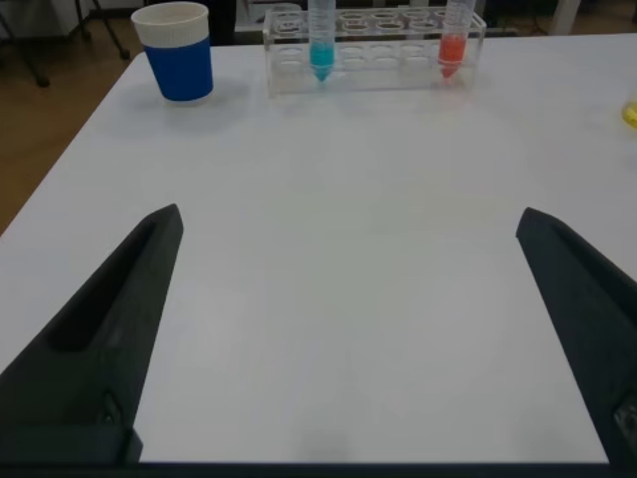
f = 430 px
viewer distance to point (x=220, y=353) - 10 in
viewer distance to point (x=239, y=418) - 9 in
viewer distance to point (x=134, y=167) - 15 in
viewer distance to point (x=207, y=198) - 14 in
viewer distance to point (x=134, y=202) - 14 in
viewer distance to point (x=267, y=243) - 13 in
